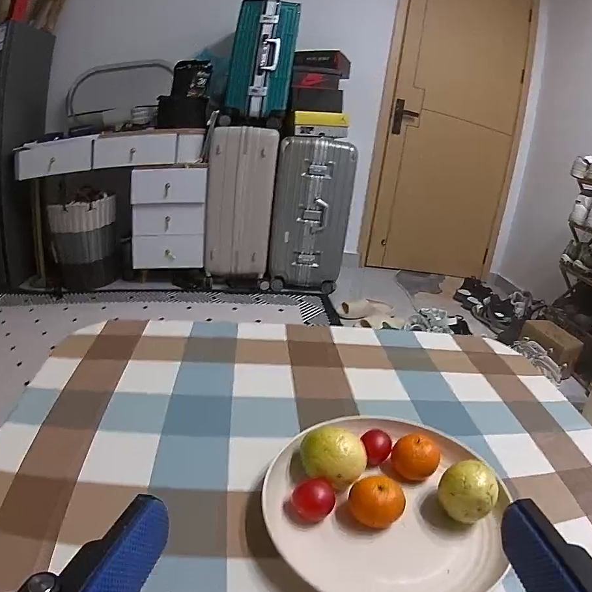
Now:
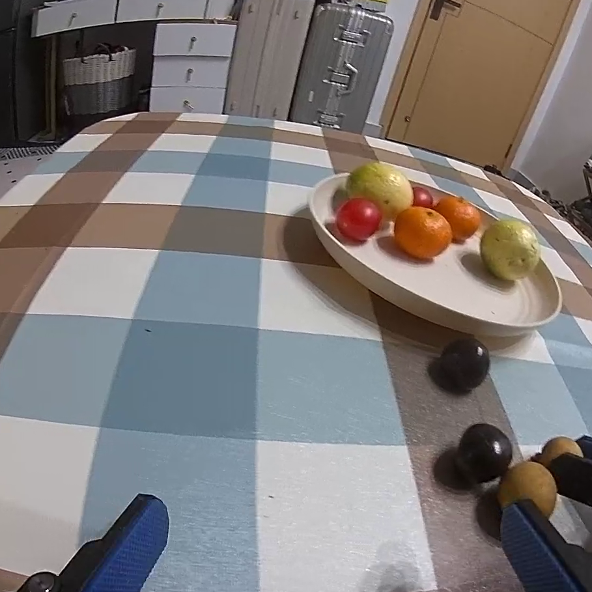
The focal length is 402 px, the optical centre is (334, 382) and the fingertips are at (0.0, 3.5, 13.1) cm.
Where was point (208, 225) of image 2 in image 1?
[175, 514]
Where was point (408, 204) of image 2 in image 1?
[360, 470]
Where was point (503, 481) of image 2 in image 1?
out of view
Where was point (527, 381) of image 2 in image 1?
out of view
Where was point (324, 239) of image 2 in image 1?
[279, 547]
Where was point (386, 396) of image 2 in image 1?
out of view
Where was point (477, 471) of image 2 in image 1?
out of view
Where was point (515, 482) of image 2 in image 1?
out of view
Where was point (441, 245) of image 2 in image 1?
[396, 513]
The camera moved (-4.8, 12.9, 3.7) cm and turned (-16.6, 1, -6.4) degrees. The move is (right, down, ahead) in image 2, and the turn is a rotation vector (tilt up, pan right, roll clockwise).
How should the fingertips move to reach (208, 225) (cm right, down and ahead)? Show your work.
Match in image 1: (175, 514)
Lens distortion: too large to triangulate
Estimated depth ~ 28.6 cm
Right of the camera ~ -9.9 cm
Down from the camera ~ -12.3 cm
Offset = (right, down, depth) - fingertips = (-9.9, -12.3, 28.6) - (0.0, 3.5, 13.1) = (-9.9, -15.8, 15.5) cm
Between the fingers? no
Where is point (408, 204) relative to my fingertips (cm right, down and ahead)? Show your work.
Match in image 1: (360, 470)
Lens distortion: too large to triangulate
Estimated depth ~ 31.3 cm
Right of the camera ~ 6.2 cm
Down from the camera ~ -15.1 cm
Offset = (right, down, depth) - fingertips = (6.2, -15.1, 31.3) - (0.0, 3.5, 13.1) = (6.2, -18.6, 18.2) cm
Between the fingers? no
